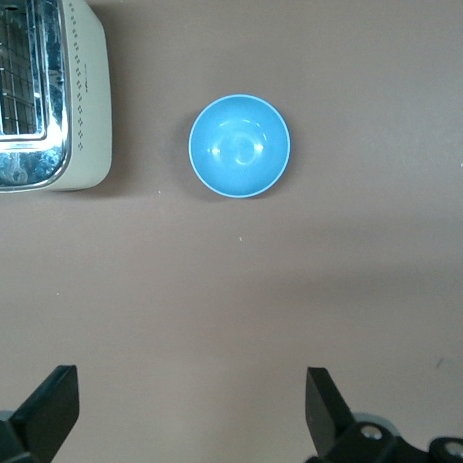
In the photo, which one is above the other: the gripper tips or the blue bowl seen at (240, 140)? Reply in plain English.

The blue bowl seen at (240, 140) appears above the gripper tips in the photo.

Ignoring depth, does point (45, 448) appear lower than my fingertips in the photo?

Yes.

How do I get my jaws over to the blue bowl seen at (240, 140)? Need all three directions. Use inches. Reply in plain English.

Relative to the gripper's fingertips, the blue bowl is positioned 1.7 in to the right, 6.9 in up and 16.0 in forward.

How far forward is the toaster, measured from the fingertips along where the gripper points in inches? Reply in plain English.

The forward offset of the toaster from the gripper's fingertips along the gripper's pointing direction is 11.0 in.

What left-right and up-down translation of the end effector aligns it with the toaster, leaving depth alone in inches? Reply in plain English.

In the wrist camera view, aligning the jaws with the toaster takes a move of 8.3 in to the left and 8.6 in up.

